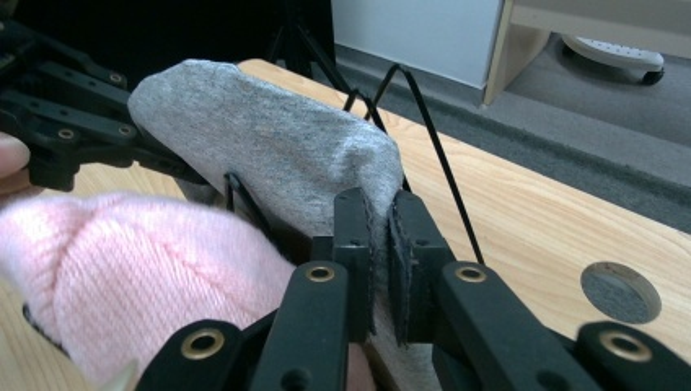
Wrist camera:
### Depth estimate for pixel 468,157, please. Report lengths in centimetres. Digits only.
36.8

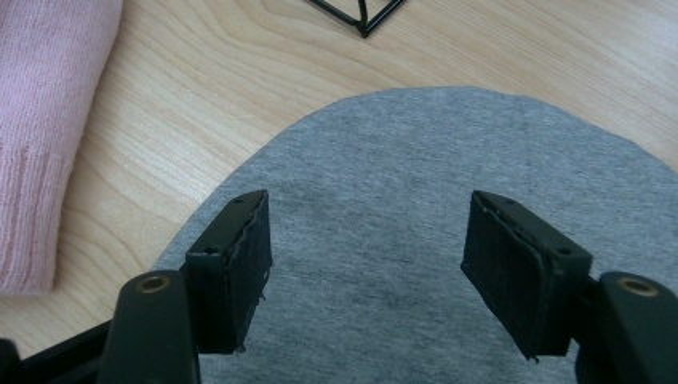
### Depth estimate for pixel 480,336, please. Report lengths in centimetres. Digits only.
11.9

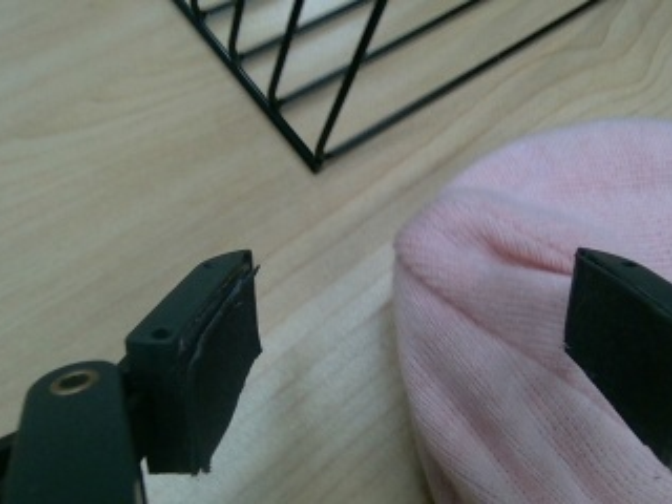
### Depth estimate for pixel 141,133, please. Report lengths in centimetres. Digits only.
18.1

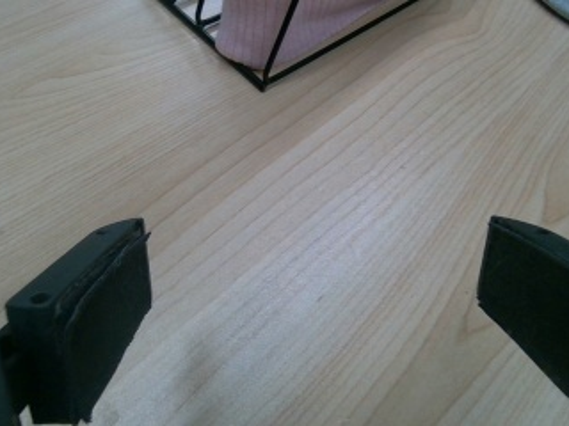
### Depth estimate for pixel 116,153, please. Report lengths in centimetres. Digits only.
18.3

